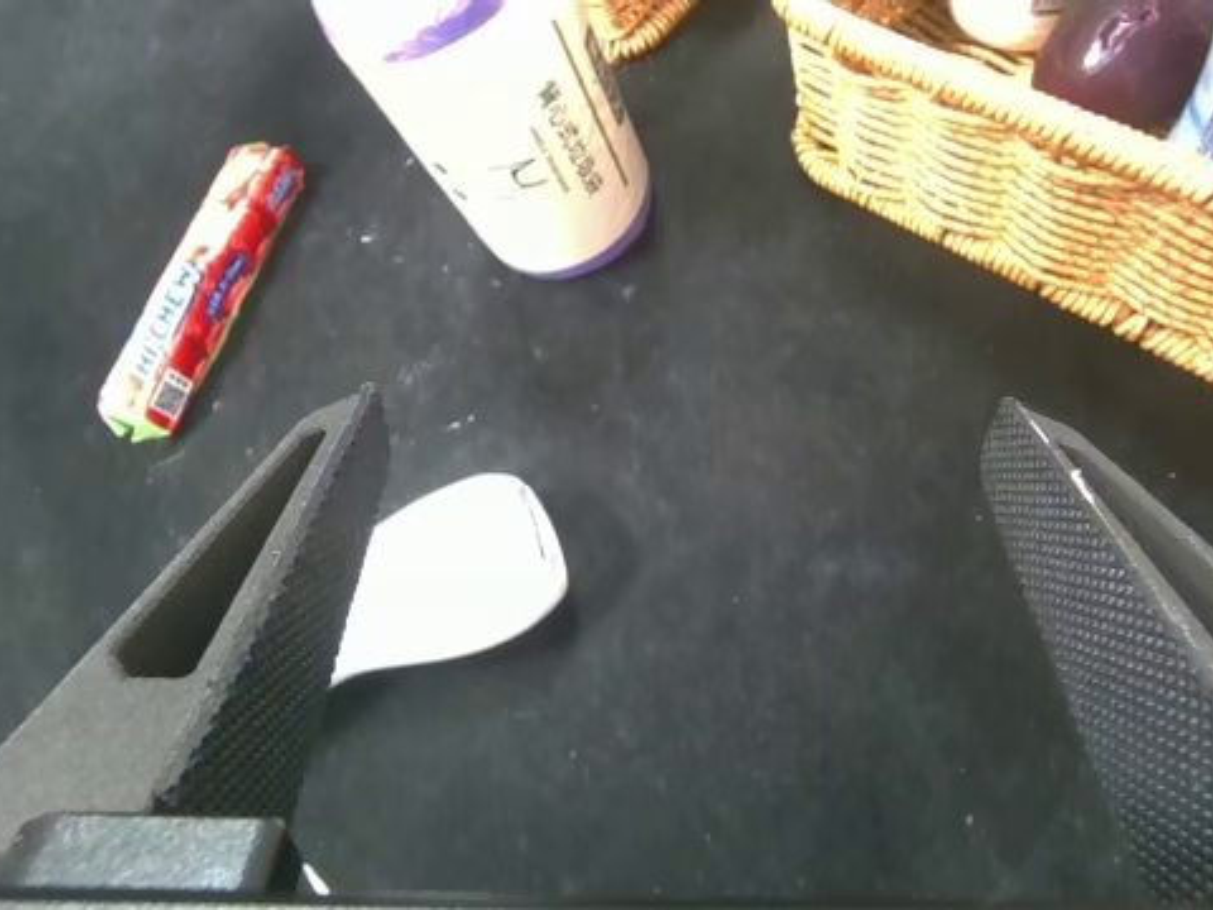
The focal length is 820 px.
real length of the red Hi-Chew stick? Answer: Roughly 13.2cm
